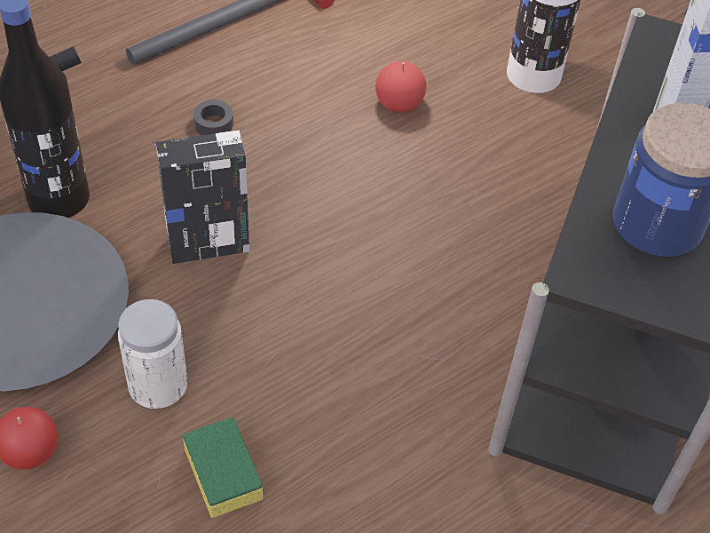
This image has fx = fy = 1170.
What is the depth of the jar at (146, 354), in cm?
118.9
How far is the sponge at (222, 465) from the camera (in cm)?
122.3
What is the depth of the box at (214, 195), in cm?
129.5
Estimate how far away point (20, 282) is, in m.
1.354
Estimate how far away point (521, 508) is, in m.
1.209
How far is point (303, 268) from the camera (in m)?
1.391
